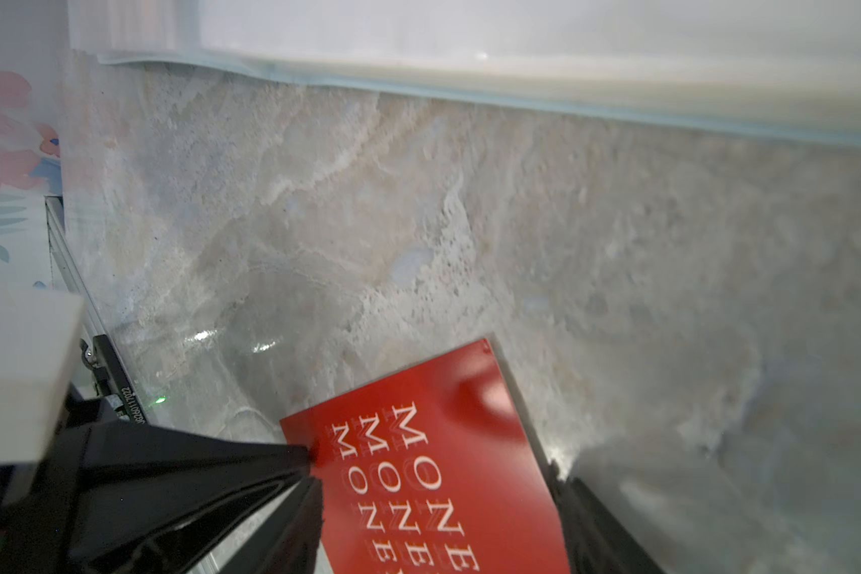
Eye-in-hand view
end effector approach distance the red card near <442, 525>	0.017 m
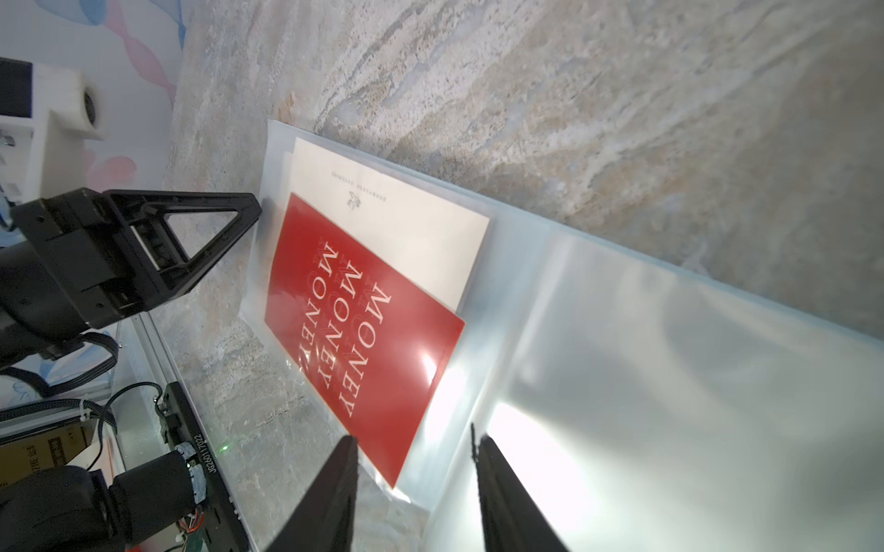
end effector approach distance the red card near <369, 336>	0.065 m
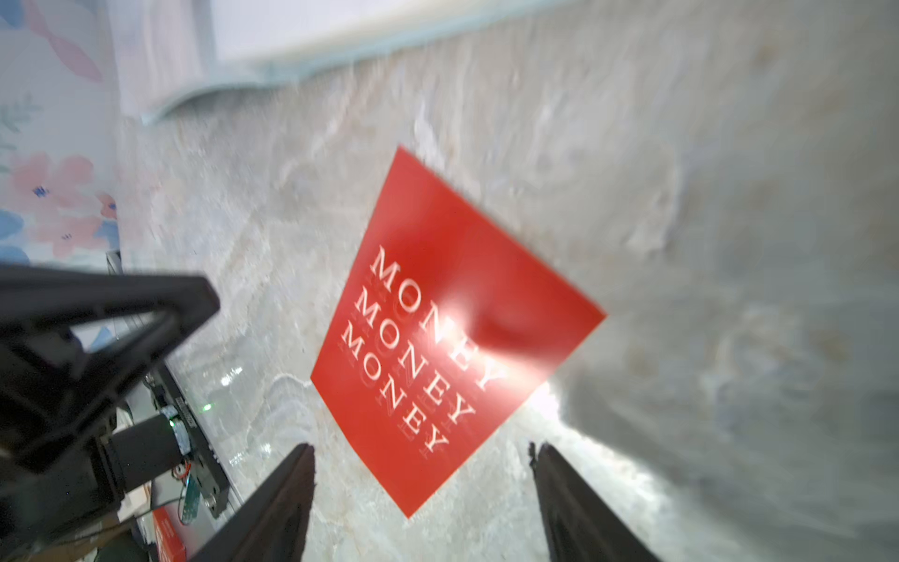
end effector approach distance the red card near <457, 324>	0.043 m
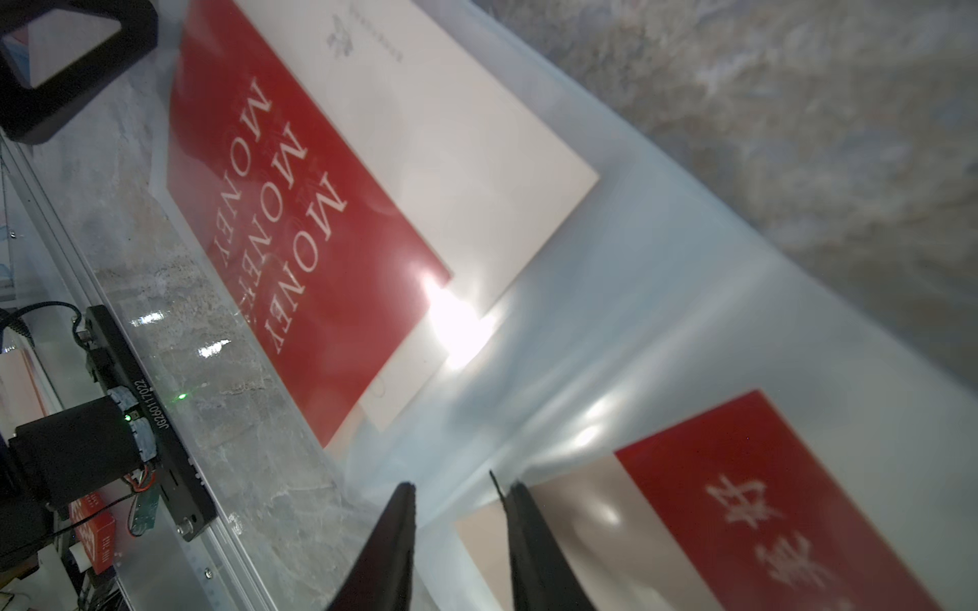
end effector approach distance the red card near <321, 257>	0.045 m
